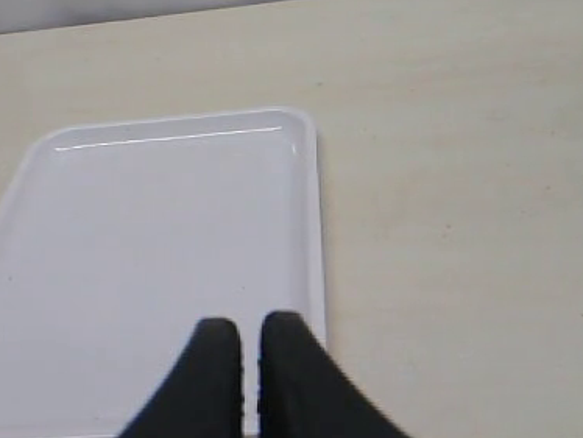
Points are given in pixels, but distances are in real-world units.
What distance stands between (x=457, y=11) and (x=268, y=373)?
0.60 metres

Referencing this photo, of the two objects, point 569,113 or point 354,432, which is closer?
point 354,432

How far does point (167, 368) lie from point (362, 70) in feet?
1.01

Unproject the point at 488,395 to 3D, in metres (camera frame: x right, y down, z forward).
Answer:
(0.083, 0.075, 0.341)

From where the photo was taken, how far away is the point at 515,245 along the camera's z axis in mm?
415

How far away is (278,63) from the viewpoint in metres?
0.61

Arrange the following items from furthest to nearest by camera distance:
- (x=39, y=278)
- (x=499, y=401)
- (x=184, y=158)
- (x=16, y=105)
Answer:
(x=16, y=105) → (x=184, y=158) → (x=39, y=278) → (x=499, y=401)

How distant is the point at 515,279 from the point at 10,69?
46.1cm

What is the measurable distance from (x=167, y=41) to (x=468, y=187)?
32.3cm

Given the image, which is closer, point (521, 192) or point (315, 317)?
point (315, 317)

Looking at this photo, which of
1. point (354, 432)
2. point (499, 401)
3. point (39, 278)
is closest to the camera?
point (354, 432)

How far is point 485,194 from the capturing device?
17.77 inches

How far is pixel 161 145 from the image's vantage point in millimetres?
520

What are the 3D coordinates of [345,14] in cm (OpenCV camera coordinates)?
(4.6, -17.8, 67.0)

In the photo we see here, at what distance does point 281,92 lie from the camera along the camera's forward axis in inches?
22.40

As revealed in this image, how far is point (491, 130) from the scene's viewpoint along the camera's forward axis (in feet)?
1.65

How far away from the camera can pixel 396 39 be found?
0.62 metres

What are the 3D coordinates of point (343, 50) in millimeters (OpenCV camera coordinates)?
(41, -134, 613)

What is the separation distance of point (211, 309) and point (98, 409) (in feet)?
0.25

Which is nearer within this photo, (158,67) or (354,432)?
(354,432)

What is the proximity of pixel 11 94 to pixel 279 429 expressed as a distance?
0.58m

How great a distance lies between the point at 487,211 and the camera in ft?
1.44

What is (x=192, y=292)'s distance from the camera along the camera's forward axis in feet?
1.32
